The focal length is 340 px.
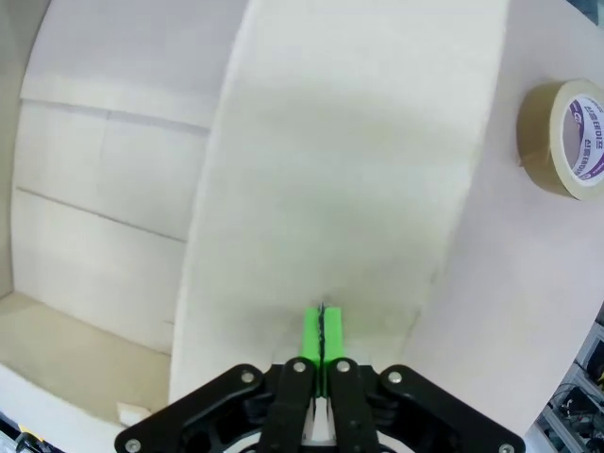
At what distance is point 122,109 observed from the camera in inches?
9.75

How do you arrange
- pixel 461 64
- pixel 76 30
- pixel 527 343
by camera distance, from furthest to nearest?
pixel 527 343 → pixel 76 30 → pixel 461 64

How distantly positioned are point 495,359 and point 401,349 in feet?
0.70

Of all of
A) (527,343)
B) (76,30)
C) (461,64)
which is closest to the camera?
(461,64)

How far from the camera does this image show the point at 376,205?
170 mm

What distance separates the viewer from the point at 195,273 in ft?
0.59

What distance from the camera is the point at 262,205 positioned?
0.563 feet

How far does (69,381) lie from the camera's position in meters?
0.22

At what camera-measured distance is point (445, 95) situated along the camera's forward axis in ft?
0.51

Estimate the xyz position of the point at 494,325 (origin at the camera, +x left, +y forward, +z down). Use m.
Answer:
(-0.201, 0.306, 0.095)

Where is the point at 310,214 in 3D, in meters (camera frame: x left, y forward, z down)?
(-0.004, 0.173, -0.010)

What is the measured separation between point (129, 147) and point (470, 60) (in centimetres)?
26.3

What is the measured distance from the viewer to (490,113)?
0.833ft

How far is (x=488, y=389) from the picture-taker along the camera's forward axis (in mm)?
328

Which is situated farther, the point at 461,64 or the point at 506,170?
the point at 506,170

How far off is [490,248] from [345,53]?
230 millimetres

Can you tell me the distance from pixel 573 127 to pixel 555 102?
0.09 metres

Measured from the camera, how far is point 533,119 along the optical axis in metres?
0.23

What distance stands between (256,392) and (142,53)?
27.6 cm

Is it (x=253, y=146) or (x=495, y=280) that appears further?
(x=495, y=280)

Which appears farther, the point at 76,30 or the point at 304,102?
the point at 76,30

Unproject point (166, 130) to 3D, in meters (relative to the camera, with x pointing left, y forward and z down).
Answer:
(0.113, 0.255, -0.086)

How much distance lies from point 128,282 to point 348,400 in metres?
0.27
